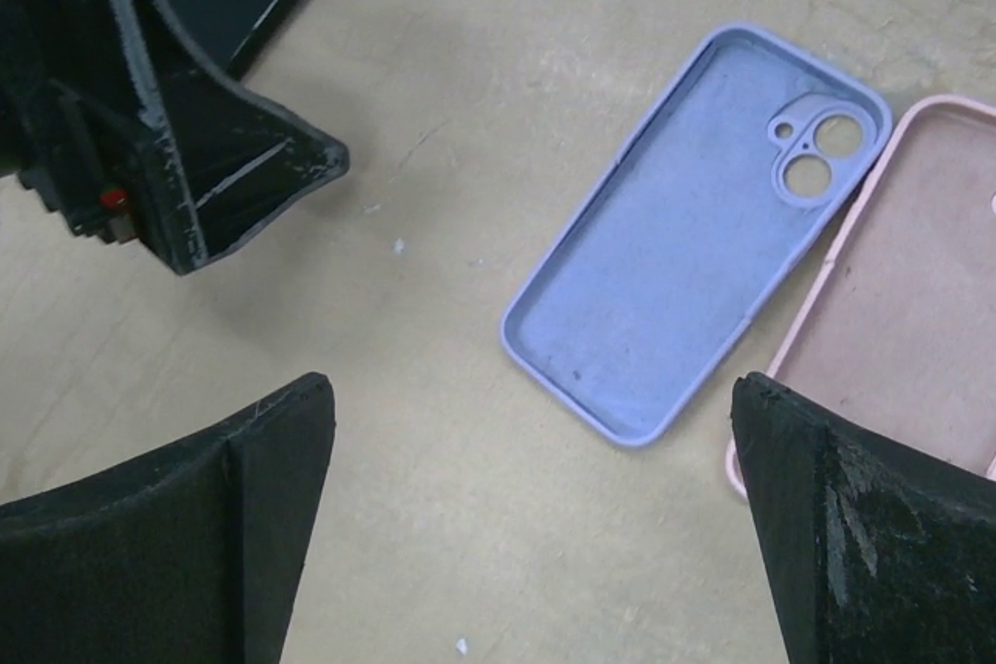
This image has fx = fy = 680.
<question>Before grasping the pink case at (956, 309), should you move the gripper right? (Y/N)</question>
<answer>Y.</answer>
<question>How far does the hand have to reach forward to get level with the pink case at (956, 309)? Use a full sentence.</question>
<answer>In the gripper's forward direction, the gap from the tips to the pink case at (956, 309) measures 5.9cm.</answer>
